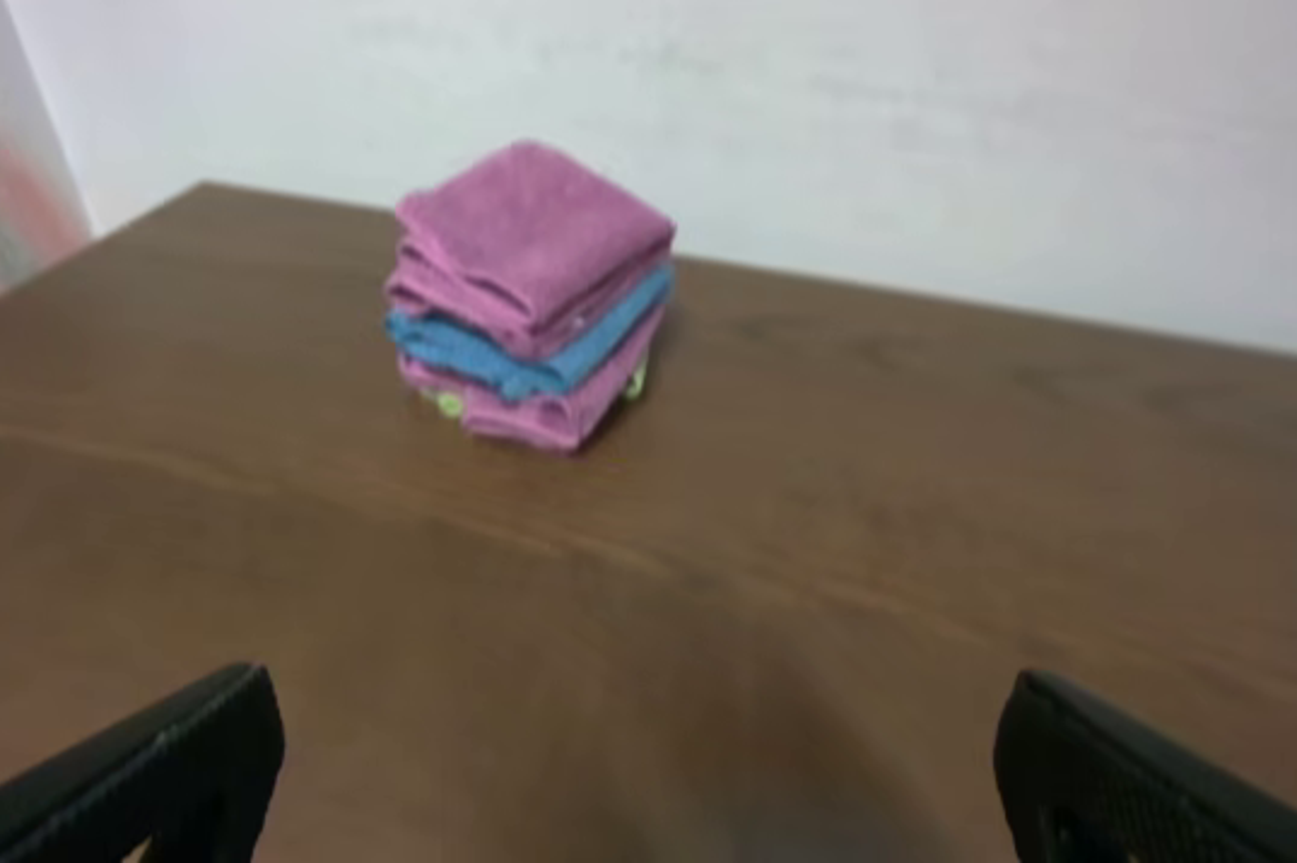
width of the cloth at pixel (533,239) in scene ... 129 millimetres.
